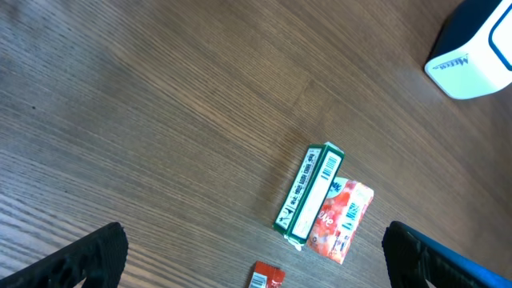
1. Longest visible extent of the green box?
97 millimetres
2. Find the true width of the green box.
35 millimetres
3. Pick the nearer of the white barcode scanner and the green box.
the green box
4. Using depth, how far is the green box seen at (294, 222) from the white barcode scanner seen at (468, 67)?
283 millimetres
